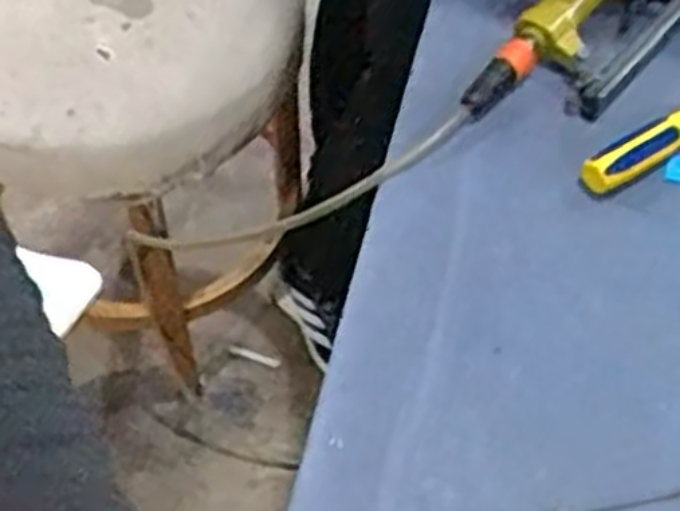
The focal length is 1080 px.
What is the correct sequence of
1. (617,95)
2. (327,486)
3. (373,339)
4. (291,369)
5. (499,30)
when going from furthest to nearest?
(291,369), (499,30), (617,95), (373,339), (327,486)

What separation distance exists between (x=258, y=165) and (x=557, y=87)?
88.8cm

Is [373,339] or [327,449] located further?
[373,339]

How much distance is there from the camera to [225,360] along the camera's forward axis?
1.611 metres

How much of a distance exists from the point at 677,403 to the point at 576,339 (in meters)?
0.081

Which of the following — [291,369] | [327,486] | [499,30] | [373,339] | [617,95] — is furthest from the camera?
[291,369]

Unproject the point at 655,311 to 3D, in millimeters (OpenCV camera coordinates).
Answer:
(223, 40, 753)

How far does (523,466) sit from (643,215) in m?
0.226

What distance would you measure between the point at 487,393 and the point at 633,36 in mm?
369

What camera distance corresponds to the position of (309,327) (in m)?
1.631

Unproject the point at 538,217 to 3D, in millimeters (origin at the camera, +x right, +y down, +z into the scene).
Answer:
(151, -28, 817)

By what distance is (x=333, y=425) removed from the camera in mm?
702

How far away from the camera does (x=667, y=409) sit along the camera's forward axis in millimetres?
716

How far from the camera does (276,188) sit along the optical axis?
1688mm

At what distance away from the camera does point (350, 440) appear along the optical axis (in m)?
0.706

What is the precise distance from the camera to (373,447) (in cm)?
70.2

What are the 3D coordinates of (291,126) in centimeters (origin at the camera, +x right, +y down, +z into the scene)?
(-7.1, -19.0, 161.4)

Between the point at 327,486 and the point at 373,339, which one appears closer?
the point at 327,486

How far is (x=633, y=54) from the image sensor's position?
2.905 ft

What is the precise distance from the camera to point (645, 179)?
0.805 meters

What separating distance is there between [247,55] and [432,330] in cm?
56.2

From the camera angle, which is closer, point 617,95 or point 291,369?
point 617,95

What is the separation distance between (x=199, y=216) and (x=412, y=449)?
1.223 m
